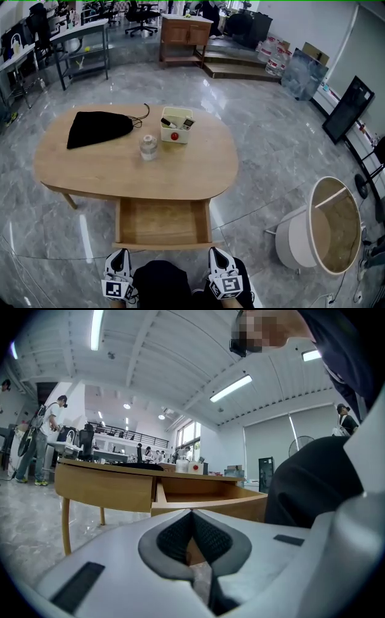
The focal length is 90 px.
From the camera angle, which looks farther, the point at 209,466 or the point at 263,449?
the point at 209,466

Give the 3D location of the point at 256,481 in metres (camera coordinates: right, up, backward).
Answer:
(2.241, -0.600, -2.847)

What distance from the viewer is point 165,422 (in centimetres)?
623.3

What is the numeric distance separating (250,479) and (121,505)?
365.6 cm

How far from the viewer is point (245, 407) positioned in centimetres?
279.6

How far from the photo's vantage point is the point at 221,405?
2.877 m

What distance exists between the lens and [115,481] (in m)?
0.233

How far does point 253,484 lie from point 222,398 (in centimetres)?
301.3

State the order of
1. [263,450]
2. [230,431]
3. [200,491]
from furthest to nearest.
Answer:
1. [230,431]
2. [263,450]
3. [200,491]

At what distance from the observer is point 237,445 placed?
11.409 ft

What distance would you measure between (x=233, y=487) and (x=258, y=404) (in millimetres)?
3676

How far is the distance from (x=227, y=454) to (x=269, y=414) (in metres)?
2.204

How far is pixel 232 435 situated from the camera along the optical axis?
370.8 cm

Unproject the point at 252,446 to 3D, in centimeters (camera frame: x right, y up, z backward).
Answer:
(228.8, 67.4, -312.6)

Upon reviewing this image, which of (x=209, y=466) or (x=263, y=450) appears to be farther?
(x=209, y=466)

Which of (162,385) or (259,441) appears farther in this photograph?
(259,441)

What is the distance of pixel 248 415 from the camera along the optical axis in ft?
10.206

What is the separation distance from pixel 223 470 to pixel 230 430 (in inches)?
68.92

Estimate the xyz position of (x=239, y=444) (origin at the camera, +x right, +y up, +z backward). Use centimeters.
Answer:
(186.4, 78.0, -341.6)

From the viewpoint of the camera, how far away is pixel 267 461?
208.2 centimetres

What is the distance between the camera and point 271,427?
2629mm

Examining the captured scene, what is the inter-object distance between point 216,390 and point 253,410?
171.1 cm

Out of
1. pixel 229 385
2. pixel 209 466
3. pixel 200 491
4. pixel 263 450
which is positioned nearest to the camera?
pixel 200 491
